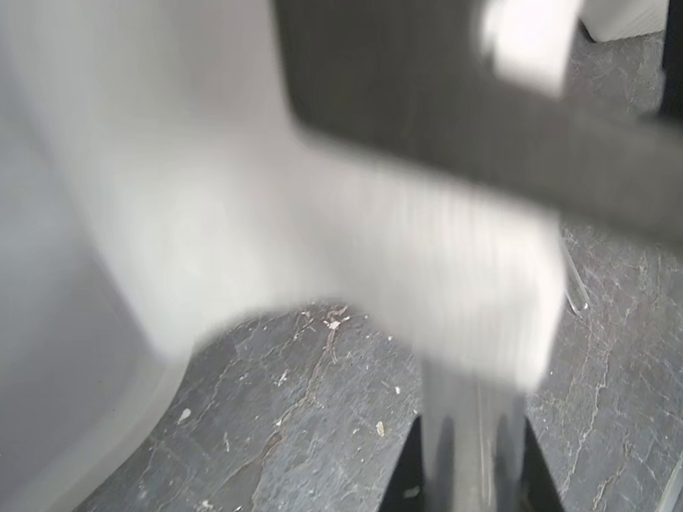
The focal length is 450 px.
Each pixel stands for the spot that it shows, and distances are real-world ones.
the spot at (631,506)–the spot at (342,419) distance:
8 in.
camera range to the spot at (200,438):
9 in.
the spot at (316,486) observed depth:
9 in.
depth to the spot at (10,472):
8 in.
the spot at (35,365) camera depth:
9 in.
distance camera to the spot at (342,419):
10 in.
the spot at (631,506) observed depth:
11 in.
